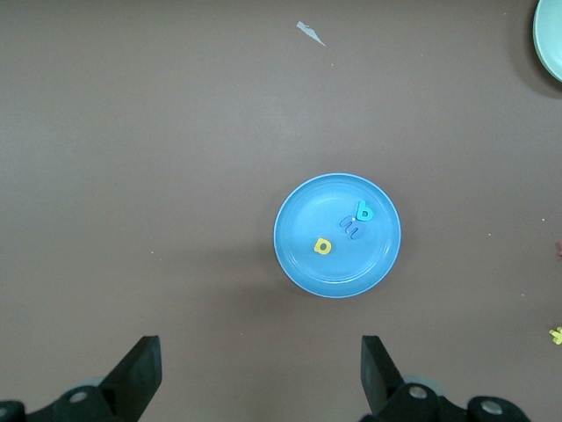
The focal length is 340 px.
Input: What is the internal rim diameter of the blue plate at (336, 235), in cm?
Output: About 18.4 centimeters
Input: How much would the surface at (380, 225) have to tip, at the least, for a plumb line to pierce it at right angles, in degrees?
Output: About 13 degrees
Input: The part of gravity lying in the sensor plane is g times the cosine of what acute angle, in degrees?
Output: About 84 degrees
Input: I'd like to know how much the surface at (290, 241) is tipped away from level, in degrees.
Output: About 19 degrees
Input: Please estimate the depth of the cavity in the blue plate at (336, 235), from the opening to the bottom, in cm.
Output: About 1.6 centimeters
